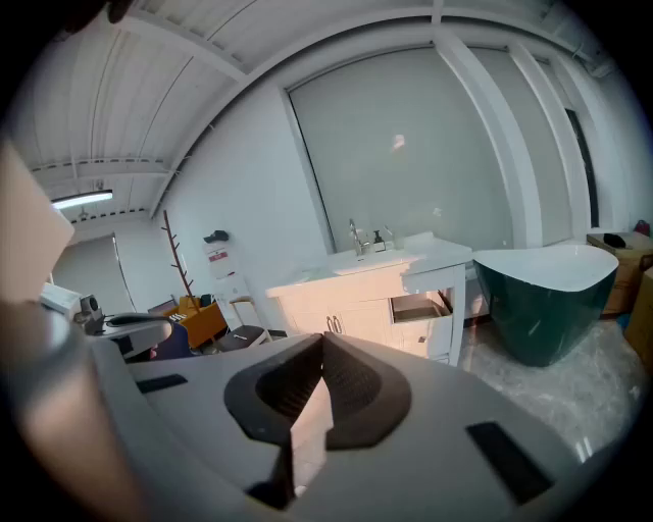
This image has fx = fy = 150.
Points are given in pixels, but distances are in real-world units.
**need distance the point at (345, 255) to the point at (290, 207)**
Around 0.61 m, point to point.

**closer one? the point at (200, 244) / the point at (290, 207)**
It's the point at (290, 207).

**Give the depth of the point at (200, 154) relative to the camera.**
Its depth is about 1.49 m.

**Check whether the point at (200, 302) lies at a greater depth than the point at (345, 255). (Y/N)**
Y.

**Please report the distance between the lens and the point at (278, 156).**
Close to 1.16 m.

